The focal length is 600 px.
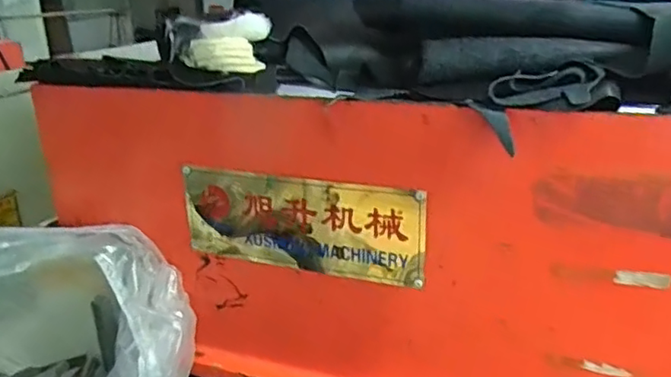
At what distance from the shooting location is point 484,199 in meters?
0.547

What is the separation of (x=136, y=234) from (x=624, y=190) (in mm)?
528

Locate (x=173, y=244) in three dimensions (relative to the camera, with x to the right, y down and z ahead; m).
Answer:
(-0.254, 0.087, 0.932)

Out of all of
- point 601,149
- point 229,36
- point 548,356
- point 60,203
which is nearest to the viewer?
point 601,149

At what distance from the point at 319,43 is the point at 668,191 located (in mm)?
397

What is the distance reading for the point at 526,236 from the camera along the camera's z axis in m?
0.542

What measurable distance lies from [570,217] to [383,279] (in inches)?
7.61

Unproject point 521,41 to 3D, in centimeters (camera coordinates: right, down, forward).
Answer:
(17.5, -13.8, 56.8)

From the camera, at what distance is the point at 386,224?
58.7 centimetres

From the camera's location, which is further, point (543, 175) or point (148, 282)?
point (148, 282)

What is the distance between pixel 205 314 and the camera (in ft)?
2.403

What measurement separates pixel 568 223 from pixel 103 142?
1.946 ft

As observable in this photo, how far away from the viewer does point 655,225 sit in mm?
488

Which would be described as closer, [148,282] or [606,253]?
[606,253]

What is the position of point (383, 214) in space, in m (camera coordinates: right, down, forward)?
(0.047, 0.025, 0.584)

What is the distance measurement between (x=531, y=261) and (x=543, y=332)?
0.246 ft

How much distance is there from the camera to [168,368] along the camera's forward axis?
0.602 metres

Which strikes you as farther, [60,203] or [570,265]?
[60,203]

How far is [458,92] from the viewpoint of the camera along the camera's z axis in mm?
572

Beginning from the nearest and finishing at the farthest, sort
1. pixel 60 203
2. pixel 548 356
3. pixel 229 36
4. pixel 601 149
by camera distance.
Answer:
pixel 601 149, pixel 548 356, pixel 229 36, pixel 60 203

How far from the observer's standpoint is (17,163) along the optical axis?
3.840 ft

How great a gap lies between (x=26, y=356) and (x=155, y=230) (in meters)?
0.243

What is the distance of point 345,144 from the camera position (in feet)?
1.939
